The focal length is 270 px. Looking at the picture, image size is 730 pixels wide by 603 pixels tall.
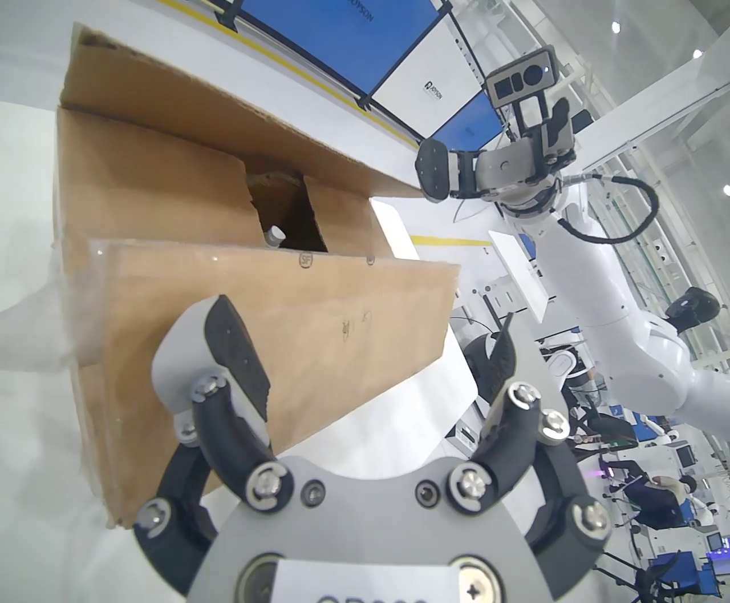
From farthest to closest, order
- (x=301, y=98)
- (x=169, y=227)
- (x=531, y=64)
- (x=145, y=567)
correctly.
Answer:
(x=301, y=98), (x=531, y=64), (x=145, y=567), (x=169, y=227)

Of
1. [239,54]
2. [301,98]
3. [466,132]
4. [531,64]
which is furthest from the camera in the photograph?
[466,132]

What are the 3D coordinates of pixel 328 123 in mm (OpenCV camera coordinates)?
(-328, -1426, 2131)

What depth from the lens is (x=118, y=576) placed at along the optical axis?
18.5 cm

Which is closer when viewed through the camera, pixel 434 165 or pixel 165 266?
pixel 165 266

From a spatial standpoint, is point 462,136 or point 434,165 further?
point 462,136

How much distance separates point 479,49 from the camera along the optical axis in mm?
4510

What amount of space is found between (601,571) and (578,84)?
750.7 cm

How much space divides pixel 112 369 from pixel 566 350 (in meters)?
2.099

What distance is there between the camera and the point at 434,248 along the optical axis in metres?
2.772

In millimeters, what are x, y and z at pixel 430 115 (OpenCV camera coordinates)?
(751, -2302, 3297)

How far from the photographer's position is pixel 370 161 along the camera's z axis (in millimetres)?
2440

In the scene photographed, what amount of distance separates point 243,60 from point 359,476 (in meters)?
2.330

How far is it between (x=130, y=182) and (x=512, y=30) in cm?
687.2

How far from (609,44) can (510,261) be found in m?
5.739

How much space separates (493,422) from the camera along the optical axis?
77 mm

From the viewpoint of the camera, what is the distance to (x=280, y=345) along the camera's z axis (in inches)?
5.95

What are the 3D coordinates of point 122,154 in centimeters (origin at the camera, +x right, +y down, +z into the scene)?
(-15.4, -9.2, 15.9)

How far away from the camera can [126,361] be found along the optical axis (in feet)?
0.342

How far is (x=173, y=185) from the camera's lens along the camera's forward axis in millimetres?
178

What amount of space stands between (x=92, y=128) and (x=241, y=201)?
0.096 metres

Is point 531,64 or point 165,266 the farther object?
point 531,64

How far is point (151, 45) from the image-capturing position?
1.184 m
